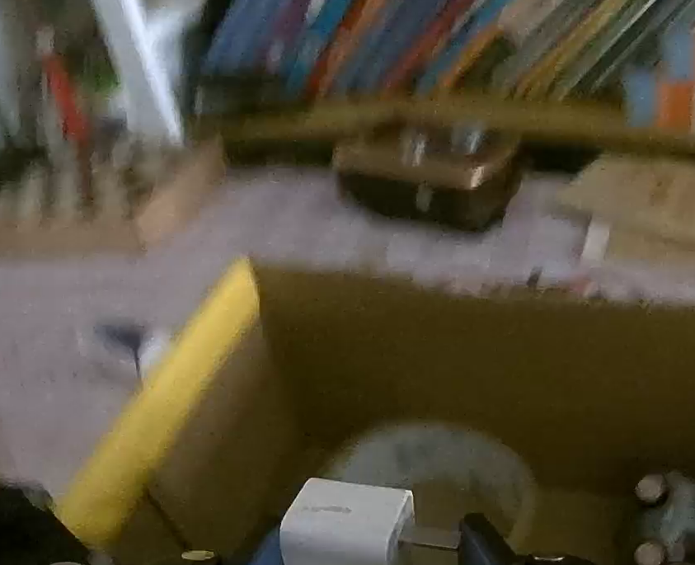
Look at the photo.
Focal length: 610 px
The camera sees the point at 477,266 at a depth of 0.41 m.
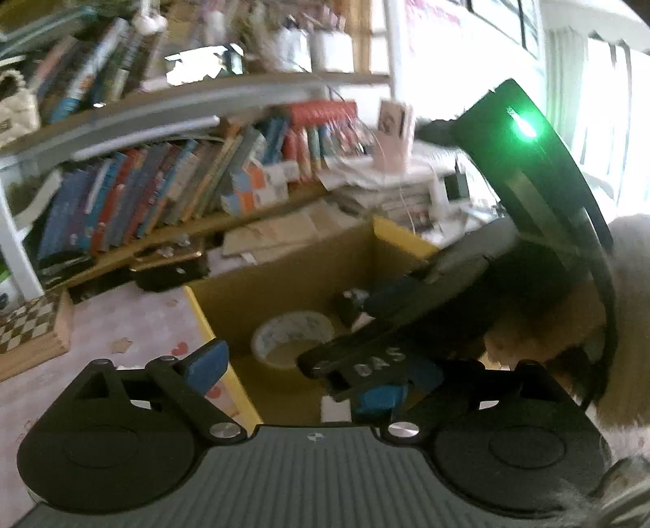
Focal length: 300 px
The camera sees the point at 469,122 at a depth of 0.08 m.
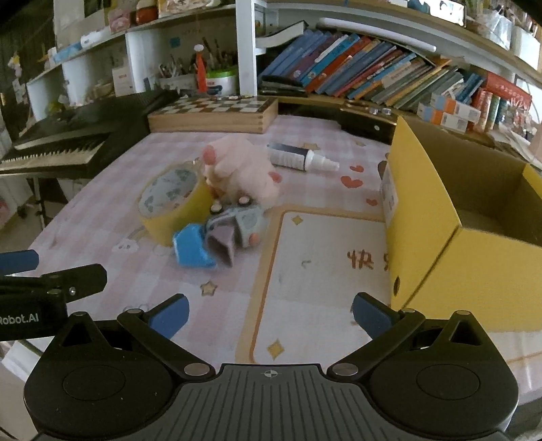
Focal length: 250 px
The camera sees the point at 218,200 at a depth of 0.29 m.
